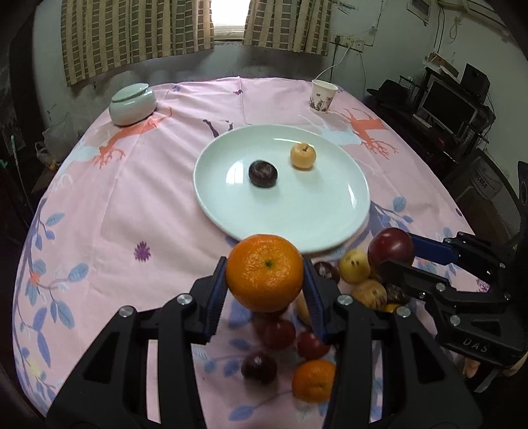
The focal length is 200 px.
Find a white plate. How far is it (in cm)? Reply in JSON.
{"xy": [317, 207], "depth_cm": 27.9}
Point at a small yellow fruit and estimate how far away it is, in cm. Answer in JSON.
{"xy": [303, 155], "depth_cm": 31.0}
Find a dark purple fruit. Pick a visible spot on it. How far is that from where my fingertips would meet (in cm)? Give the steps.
Where the fingertips would meet: at (264, 262), depth ≈ 13.1 cm
Dark purple fruit: at (263, 173), depth ≈ 28.0 cm
Forward = object depth − fingertip depth = 28.0 − 13.1 = 14.9 cm
Right of the fingertips ≈ -0.2 cm
Down from the fingertips ≈ -8.5 cm
Straight-line distance = √(forward² + right² + down²) = √(14.9² + (-0.2)² + (-8.5)²) = 17.2 cm
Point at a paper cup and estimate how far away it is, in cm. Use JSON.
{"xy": [323, 91], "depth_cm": 43.6}
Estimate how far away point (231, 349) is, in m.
0.161
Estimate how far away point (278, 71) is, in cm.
100.1
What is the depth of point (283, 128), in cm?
35.8
